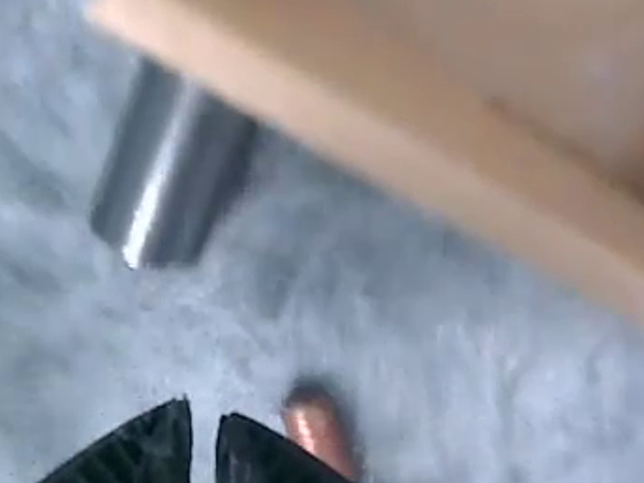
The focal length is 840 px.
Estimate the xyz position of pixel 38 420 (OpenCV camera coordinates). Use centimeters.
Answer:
(-5.1, 3.2, 14.8)

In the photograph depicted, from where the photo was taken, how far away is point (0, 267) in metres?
0.137

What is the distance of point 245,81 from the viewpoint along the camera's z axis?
0.085 metres

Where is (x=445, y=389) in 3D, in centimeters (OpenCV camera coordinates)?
(2.2, 2.6, 14.9)

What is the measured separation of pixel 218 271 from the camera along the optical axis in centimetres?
13.9

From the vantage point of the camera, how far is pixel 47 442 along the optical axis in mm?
150

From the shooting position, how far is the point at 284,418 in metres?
0.147

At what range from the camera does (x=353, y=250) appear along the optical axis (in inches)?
5.45

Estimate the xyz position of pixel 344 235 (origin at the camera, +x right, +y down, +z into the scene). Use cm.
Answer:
(0.4, -0.1, 13.7)

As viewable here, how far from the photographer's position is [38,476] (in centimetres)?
15.3

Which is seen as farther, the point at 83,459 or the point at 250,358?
the point at 250,358

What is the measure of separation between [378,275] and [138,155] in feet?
0.148

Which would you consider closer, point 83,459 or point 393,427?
point 83,459

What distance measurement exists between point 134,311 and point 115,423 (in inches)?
0.92

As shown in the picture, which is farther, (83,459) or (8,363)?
(8,363)

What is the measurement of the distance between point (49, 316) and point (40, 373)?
1.1cm

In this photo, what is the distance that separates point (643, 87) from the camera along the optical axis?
0.129 m

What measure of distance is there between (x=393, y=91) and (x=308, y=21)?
1.4cm

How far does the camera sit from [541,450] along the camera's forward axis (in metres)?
0.154

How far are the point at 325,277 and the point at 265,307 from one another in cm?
1.2

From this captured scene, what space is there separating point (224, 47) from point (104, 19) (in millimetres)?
12
